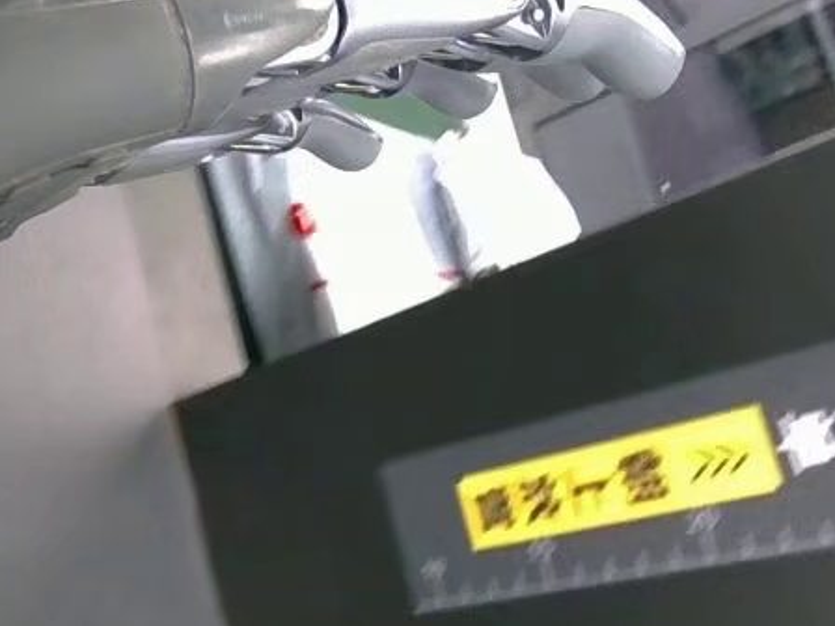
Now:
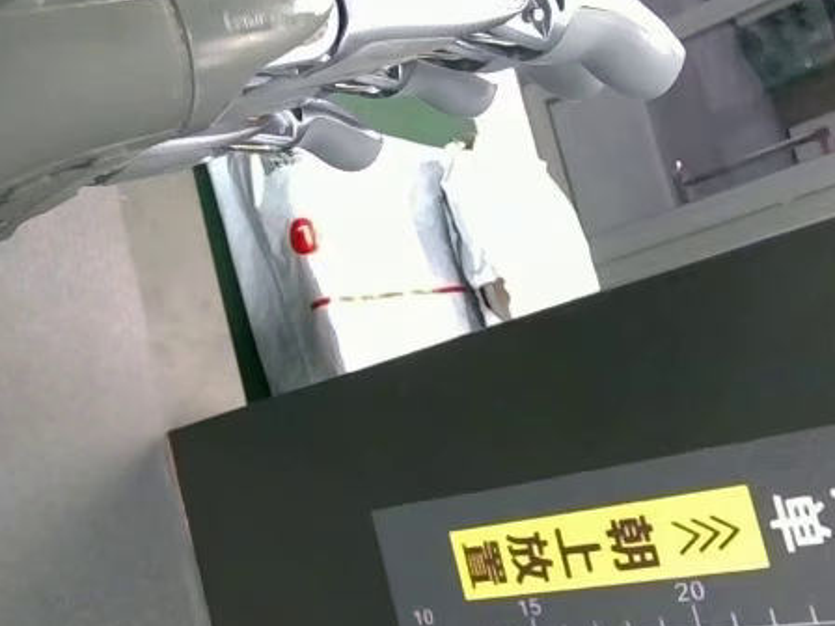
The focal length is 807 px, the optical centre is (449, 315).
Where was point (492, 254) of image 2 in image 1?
[486, 240]
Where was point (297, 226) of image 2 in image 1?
[294, 210]
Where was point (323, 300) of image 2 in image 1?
[321, 283]
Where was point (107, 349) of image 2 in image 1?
[109, 320]
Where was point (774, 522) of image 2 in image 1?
[783, 443]
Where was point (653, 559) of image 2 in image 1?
[662, 491]
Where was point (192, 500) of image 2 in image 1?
[196, 471]
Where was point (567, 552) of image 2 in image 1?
[576, 491]
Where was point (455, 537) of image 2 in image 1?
[463, 486]
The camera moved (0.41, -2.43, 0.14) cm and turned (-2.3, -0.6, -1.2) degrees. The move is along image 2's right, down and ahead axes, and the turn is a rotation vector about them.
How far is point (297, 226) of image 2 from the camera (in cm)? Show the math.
Same point in image 1: (294, 210)
Lens distortion: small
Corrected for the turn = (294, 210) rotated by (2.3, 0.6, 1.2) degrees = (304, 174)
Parallax in y = 174 - 226 = -52 px
Pixels from centre = 174 - 315 = -141 px
Depth = (focal length · move down - pixels from centre · move ahead) / parallax = (807 · (-2.43) - (-141) · 0.14) / (-52) = (-1961.01 - (-19.74)) / (-52) = -1941.27 / (-52) = 37.3 cm
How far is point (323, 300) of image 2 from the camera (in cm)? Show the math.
Same point in image 1: (321, 283)
Lens distortion: small
Corrected for the turn = (321, 283) rotated by (2.3, 0.6, 1.2) degrees = (330, 248)
Parallax in y = 248 - 300 = -52 px
Pixels from centre = 248 - 315 = -67 px
Depth = (focal length · move down - pixels from centre · move ahead) / parallax = (807 · (-2.43) - (-67) · 0.14) / (-52) = (-1961.01 - (-9.38)) / (-52) = -1951.63 / (-52) = 37.5 cm
